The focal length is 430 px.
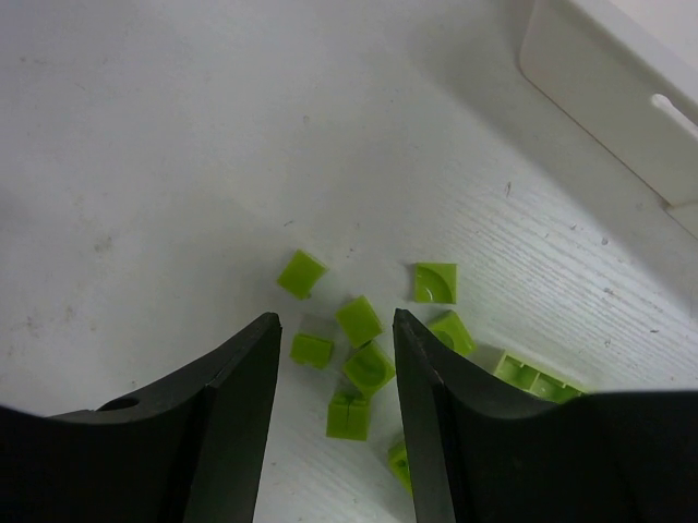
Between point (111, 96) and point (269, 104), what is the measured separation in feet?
0.241

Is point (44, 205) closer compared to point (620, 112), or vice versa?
point (620, 112)

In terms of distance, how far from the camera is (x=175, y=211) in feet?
0.617

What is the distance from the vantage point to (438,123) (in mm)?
178

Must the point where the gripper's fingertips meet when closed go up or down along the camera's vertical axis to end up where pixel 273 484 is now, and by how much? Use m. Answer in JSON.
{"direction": "down", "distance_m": 0.074}

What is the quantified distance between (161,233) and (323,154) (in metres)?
0.079

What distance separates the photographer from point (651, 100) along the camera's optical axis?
0.124 meters

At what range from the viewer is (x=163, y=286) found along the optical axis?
18.8 centimetres

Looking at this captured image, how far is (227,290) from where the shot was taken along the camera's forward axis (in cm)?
18.5

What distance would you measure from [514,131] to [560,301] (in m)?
0.071

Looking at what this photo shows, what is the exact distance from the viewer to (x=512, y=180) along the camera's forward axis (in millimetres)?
175

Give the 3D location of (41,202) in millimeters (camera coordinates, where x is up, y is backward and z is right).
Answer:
(28, -194, -141)

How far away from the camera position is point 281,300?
0.599ft

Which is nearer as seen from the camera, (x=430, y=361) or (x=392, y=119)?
(x=430, y=361)

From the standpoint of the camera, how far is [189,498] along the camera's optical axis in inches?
2.70

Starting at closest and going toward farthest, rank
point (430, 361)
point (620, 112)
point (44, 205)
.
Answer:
1. point (430, 361)
2. point (620, 112)
3. point (44, 205)

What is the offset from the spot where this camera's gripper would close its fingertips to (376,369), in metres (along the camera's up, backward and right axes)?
(-0.022, -0.022, 0.015)

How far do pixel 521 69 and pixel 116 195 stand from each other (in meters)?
0.182

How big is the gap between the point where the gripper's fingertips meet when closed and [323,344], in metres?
0.030

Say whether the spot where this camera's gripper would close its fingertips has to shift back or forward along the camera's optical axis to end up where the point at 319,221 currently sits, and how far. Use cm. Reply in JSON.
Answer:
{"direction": "forward", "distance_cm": 3.3}

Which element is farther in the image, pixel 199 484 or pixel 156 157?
pixel 156 157

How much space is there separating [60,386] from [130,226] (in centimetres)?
7.8

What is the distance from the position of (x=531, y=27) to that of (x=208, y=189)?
0.454 feet

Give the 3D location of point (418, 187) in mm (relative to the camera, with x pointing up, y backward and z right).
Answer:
(32, -179, 28)

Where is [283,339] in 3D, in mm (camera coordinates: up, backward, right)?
(-32, -182, -29)

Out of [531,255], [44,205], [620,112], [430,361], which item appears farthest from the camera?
[44,205]

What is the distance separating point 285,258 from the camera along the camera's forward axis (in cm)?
18.3
